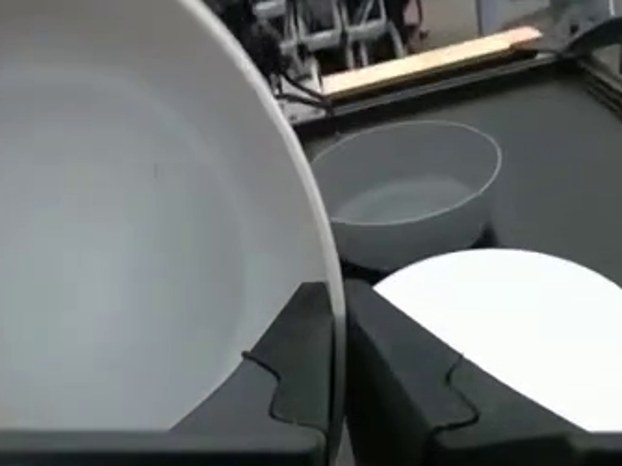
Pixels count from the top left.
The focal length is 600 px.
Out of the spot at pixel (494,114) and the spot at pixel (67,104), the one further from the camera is the spot at pixel (494,114).
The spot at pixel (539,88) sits 705 mm from the camera.
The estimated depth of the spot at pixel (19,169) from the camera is 137 mm.
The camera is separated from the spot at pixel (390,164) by 612 mm.
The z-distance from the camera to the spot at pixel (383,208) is 573 mm.
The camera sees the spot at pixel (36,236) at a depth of 141 mm.
